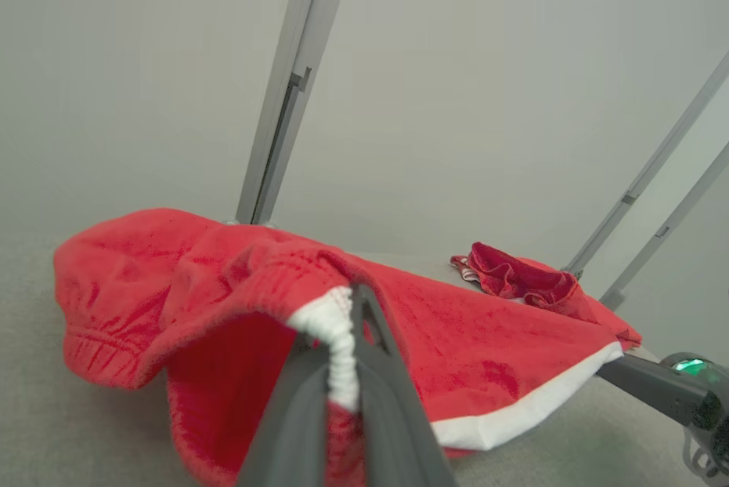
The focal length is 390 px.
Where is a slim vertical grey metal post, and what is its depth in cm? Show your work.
Location: (309, 41)
Edges: (263, 103), (302, 116)
Span in the image = √((302 - 263)² + (116 - 103)²) = 41 px
Actual span ≈ 6.2 cm
Depth = focal length · actual span / span in the image = 390 · 6.2 / 41 = 59.0 cm
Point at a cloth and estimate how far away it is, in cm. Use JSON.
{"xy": [511, 277], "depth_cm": 46.6}
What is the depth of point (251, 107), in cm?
56.5
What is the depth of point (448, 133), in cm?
75.1
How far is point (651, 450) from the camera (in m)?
0.32
